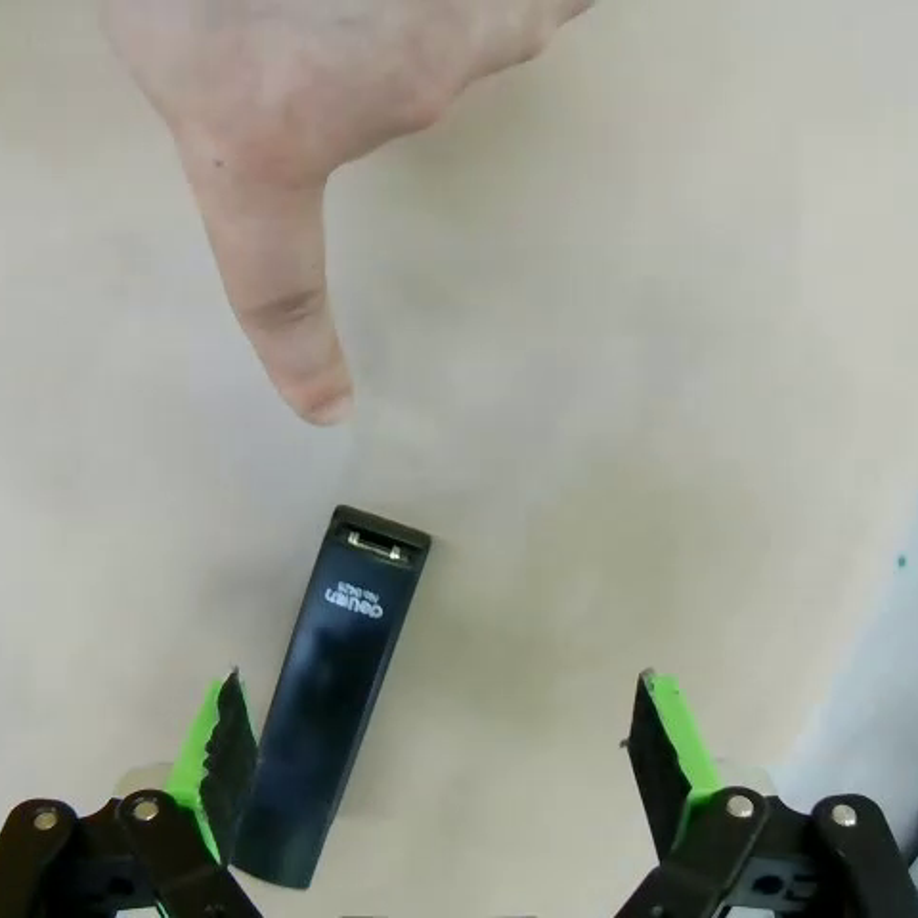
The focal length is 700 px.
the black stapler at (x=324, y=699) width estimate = 2.7 centimeters
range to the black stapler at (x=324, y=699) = 18.8 centimeters
